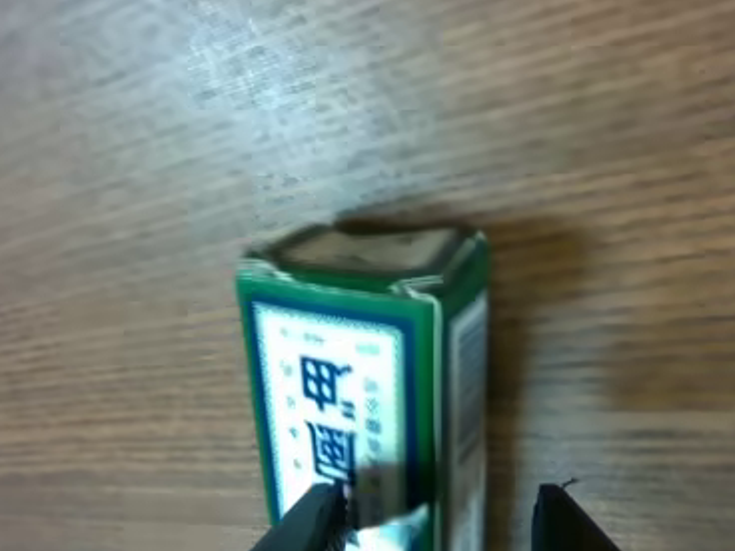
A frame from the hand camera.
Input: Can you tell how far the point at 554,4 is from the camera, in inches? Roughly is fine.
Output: roughly 3 inches
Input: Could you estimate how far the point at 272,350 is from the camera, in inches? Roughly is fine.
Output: roughly 4 inches
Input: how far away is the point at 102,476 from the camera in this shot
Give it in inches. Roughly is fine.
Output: roughly 7 inches
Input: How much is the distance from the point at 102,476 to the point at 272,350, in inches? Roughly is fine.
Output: roughly 4 inches
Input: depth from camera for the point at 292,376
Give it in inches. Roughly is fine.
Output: roughly 4 inches
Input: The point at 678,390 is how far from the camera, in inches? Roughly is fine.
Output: roughly 4 inches
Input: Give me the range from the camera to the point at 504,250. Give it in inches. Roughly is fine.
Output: roughly 4 inches
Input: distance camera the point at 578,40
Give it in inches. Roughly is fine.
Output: roughly 3 inches
